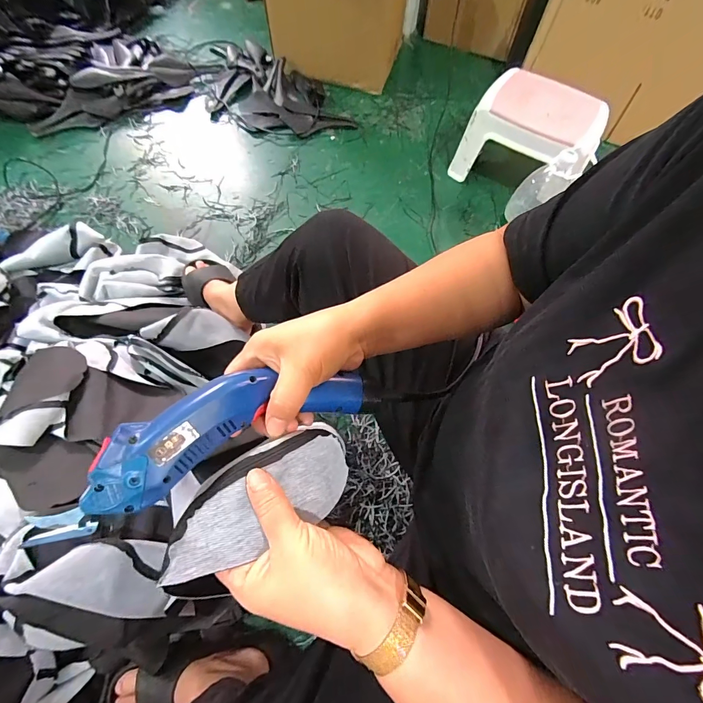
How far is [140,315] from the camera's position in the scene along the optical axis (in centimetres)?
75.0

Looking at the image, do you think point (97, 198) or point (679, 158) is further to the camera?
point (97, 198)

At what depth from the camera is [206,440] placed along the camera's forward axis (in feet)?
0.831

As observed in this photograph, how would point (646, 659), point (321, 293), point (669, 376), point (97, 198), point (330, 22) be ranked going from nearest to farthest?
point (646, 659) → point (669, 376) → point (321, 293) → point (97, 198) → point (330, 22)

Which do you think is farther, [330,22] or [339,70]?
[339,70]

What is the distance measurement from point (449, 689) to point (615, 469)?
159 mm

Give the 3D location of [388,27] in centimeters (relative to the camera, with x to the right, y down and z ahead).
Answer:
(11.9, -103.1, 118.0)

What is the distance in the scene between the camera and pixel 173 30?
1.245 metres

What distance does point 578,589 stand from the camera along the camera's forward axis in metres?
0.180

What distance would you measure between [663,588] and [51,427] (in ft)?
2.291

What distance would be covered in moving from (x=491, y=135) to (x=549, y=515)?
38.59 inches

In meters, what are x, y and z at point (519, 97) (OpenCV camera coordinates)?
(0.405, -0.613, 0.894)

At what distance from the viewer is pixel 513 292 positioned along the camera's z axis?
1.123 ft

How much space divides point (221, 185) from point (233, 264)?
261mm

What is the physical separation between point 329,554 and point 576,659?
131 millimetres

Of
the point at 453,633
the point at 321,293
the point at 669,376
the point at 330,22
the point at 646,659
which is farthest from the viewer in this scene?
the point at 330,22

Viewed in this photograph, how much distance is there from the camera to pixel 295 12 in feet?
3.457

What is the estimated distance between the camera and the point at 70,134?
1.061m

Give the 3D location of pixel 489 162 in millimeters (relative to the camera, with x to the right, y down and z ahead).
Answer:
(395, -543, 1064)

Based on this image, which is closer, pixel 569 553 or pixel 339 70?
pixel 569 553

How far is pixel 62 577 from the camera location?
0.429m

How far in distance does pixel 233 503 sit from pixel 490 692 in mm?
192

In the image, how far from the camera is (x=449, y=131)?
3.691 feet
